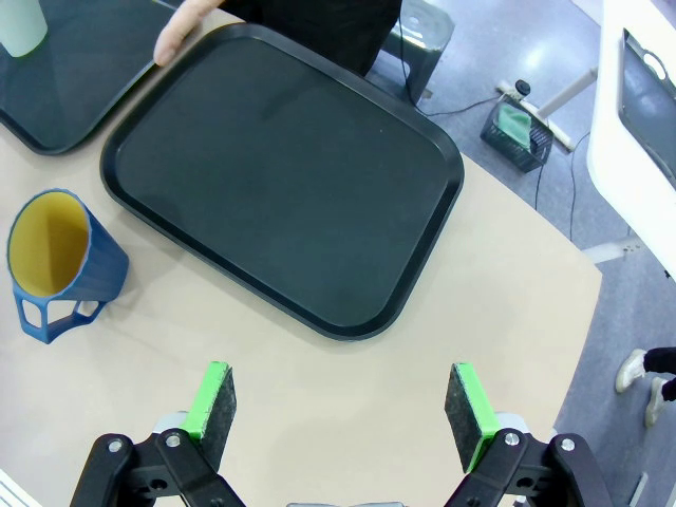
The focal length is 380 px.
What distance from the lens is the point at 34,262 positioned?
0.764 ft

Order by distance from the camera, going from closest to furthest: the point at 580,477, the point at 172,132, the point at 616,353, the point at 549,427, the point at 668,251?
the point at 580,477 → the point at 172,132 → the point at 549,427 → the point at 668,251 → the point at 616,353

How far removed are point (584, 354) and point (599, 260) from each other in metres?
0.924

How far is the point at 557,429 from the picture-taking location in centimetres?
134.4

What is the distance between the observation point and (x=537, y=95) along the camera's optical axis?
1.645 meters

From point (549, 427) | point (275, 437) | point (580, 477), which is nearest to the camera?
point (580, 477)

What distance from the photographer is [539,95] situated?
1.649 metres

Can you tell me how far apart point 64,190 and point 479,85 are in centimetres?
176.6

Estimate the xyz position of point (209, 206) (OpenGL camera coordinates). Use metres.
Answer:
(-0.125, 0.052, -0.351)

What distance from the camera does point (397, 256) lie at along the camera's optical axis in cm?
38.4

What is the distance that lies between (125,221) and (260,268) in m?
0.145

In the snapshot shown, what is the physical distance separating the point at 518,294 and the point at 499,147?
129.0 cm

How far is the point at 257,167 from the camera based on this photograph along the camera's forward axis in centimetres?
36.9

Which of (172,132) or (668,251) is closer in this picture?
(172,132)

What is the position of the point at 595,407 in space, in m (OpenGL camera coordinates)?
(1.193, -0.683, -1.406)

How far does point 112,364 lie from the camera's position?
1.002 ft

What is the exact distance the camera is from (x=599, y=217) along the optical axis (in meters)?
1.599

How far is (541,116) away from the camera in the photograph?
151.4 centimetres

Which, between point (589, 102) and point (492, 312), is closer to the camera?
point (492, 312)

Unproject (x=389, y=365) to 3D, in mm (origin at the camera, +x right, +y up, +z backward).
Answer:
(49, -104, -365)

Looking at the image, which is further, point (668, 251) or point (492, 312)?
point (668, 251)

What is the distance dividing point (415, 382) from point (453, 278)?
0.386 feet

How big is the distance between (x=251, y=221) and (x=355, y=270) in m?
0.111
